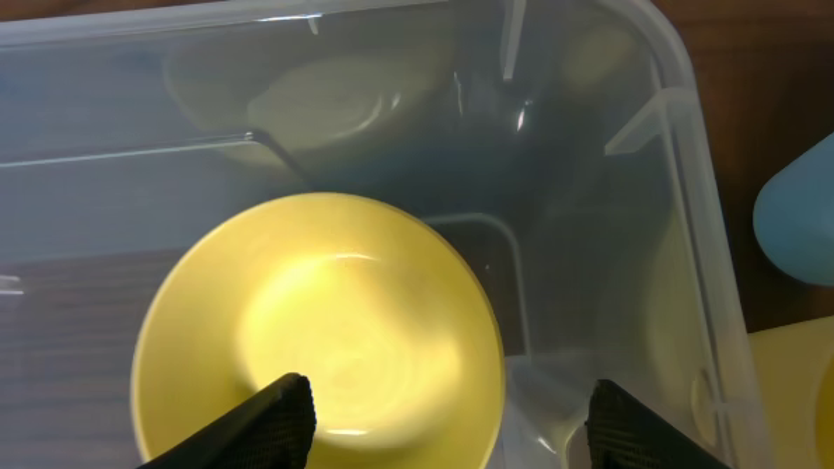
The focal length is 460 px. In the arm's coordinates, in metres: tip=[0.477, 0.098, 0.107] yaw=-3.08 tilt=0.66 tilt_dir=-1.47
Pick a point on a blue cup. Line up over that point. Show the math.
Blue cup: pixel (827, 203)
Spot straight below the gripper: (453, 384)
Error right in the image ≈ 0.137 m
Error up in the image ≈ 0.067 m
Image right, in the arm's axes = (cos(yaw), sin(yaw)) = (cos(-3.08), sin(-3.08)) = (-0.998, -0.062)
Image up, in the arm's axes = (-sin(yaw), cos(yaw)) = (0.062, -0.998)
Move = error right * image right + error up * image up = 0.137 * (-0.998, -0.062) + 0.067 * (0.062, -0.998) = (-0.133, -0.075) m
Goal = tip + move = (0.477, 0.098) + (-0.133, -0.075) = (0.344, 0.023) m
Distance to move = sqrt((-0.133)^2 + (-0.075)^2) = 0.153 m
Lined up to begin with (within 0.02 m)? 0.153 >= 0.02, so no
